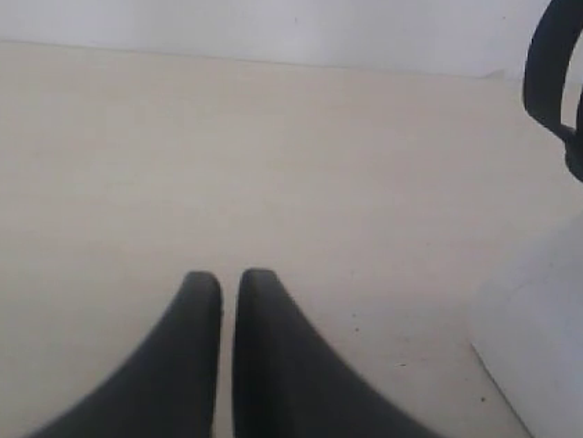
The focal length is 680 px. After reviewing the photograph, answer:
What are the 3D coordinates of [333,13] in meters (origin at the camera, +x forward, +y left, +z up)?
(0.617, -0.038, 0.188)

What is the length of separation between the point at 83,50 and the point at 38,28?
0.044 metres

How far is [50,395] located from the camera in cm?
30.1

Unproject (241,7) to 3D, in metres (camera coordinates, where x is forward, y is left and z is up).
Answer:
(0.601, 0.045, 0.191)

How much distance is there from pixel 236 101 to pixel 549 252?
0.308 metres

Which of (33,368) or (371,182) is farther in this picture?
(371,182)

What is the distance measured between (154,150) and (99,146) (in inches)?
1.54

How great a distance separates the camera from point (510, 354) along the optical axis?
33.9 cm

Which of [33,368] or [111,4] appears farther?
[111,4]

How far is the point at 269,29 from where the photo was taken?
0.619 meters

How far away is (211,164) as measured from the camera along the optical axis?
47.4cm

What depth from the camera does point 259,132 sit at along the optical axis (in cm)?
52.1

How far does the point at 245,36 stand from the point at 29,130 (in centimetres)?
23.1

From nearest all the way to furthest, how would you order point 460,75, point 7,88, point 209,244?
point 209,244 → point 7,88 → point 460,75

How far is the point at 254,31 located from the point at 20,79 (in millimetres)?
212

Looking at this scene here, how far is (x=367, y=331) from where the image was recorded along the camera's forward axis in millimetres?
365

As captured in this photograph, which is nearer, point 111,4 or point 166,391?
point 166,391

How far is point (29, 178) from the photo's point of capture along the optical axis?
16.83 inches

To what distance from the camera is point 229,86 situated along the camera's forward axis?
58.1 centimetres

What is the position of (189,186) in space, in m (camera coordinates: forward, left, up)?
(0.447, 0.068, 0.021)

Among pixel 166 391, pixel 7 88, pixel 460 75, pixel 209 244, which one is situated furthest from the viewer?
pixel 460 75

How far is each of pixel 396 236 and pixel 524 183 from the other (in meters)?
0.132

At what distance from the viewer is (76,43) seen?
0.601m
